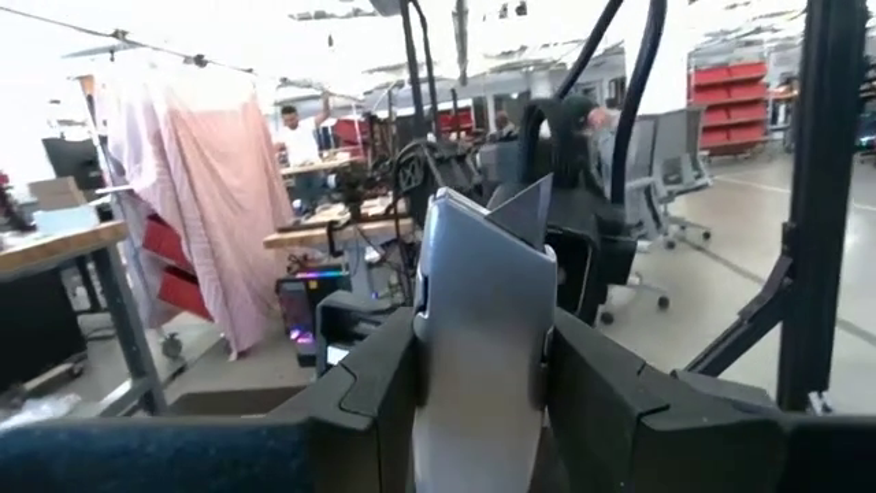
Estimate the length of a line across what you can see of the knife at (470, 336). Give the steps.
Actual size ≈ 2.7 cm
Endpoints: (416, 336), (548, 337)
Apparent size = √((548 − 416)² + (337 − 336)²) = 132 px
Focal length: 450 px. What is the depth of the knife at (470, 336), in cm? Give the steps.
Depth = focal length × actual size ÷ apparent size = 450 × 2.7 ÷ 132 = 9.2 cm
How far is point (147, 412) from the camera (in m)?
1.764
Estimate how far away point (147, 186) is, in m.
2.328
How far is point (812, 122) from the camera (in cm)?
38.6
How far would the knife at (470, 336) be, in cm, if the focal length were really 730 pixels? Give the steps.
Depth = focal length × actual size ÷ apparent size = 730 × 2.7 ÷ 132 = 14.9 cm
